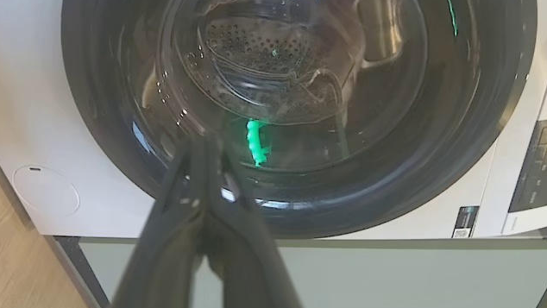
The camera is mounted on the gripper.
Tell me how far into the scene the point at (526,252) sits, measured from the camera. (Unit: centimeters)

67

Tell me how far into the scene the point at (331,157) sits, measured from the camera. (Unit: centimeters)

54

Tell me how far into the scene the point at (534,64) sits, measured from the camera. (Unit: centimeters)

47

